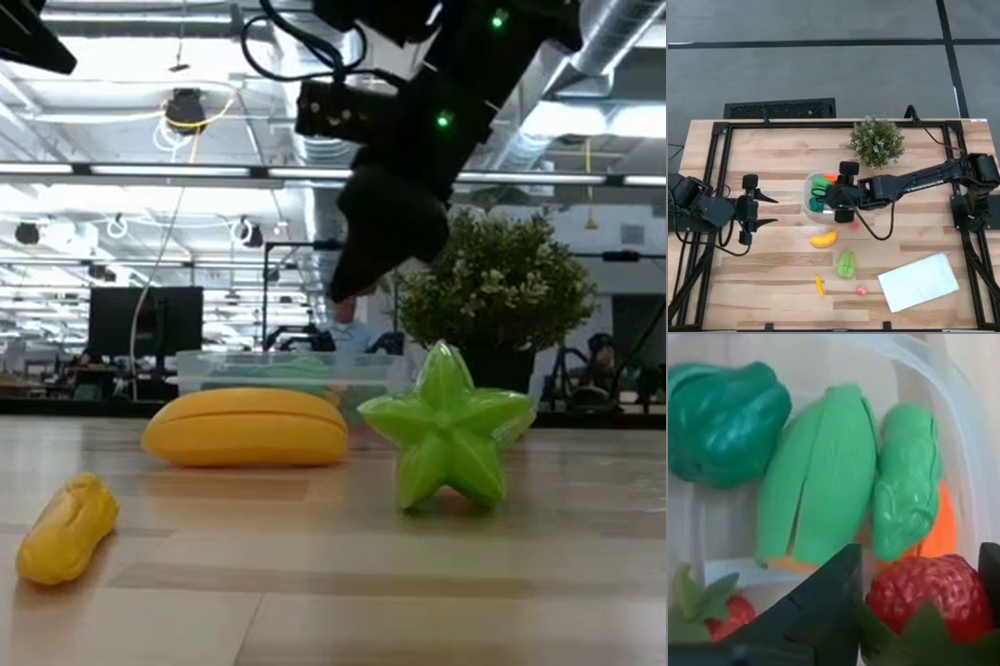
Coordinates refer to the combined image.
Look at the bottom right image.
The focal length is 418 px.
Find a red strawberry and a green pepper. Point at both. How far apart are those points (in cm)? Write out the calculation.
Red strawberry: at (929, 595), depth ≈ 8.6 cm
Green pepper: at (715, 418), depth ≈ 14.9 cm
Offset across the image ≈ 8.4 cm
Depth offset = 14.9 − 8.6 = 6.3 cm
Total distance = √(offset across the image² + depth offset²) = √(8.4² + 6.3²) = 10.5 cm
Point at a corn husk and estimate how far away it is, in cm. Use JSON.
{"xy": [818, 475], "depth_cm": 15.9}
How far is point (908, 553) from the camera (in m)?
0.18
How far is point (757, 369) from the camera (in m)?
0.17
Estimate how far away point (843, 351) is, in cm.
23.9
